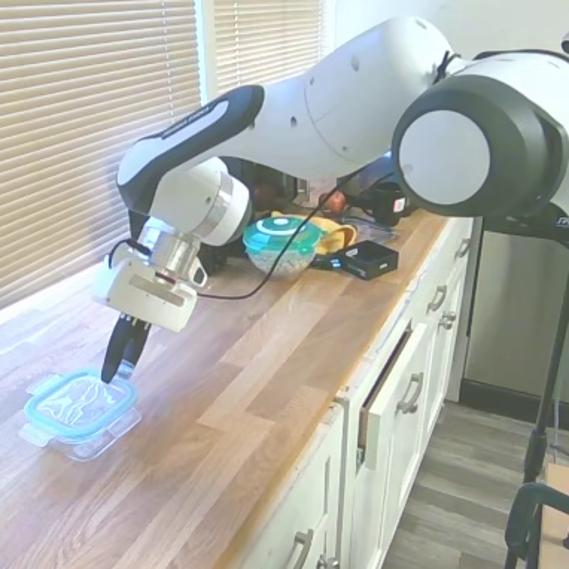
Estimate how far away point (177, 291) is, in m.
0.884
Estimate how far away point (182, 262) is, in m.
0.826
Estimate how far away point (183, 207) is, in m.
0.723
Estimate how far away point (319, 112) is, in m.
0.546
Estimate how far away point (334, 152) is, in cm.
56.1
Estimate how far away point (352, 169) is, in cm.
58.3
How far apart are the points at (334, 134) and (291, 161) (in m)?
0.058
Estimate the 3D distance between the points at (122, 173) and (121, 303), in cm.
17.4
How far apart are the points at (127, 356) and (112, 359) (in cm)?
2.9
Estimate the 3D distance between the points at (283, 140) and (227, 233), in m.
0.200
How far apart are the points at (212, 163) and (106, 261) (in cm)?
19.7
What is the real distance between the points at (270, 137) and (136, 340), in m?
0.390
